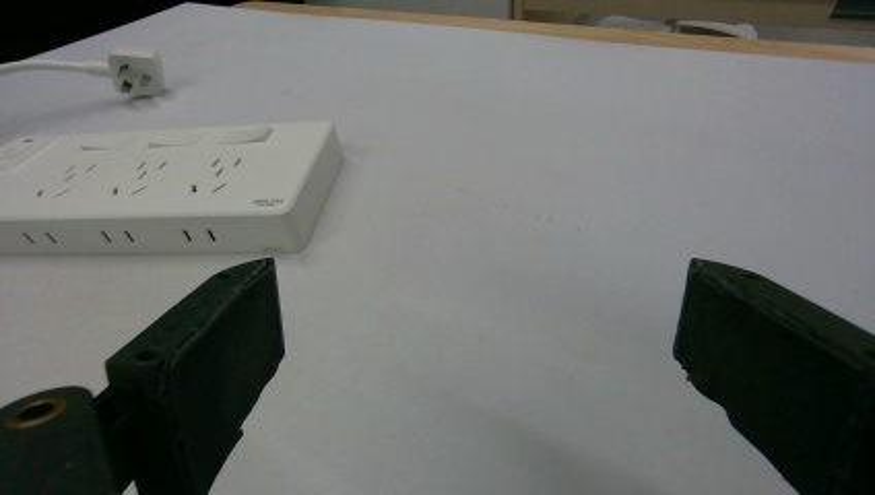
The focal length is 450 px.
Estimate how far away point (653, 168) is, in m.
0.232
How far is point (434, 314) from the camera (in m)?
0.177
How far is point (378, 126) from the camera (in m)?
0.297
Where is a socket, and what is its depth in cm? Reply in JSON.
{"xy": [186, 190], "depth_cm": 21.9}
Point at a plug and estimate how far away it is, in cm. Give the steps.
Position in the image: (135, 62)
Opposite edges: (136, 48), (136, 95)
Apparent span = 95 - 48 = 47 px
Actual span ~ 3.7 cm
Depth = focal length * actual span / apparent span = 450 * 3.7 / 47 = 35.4 cm
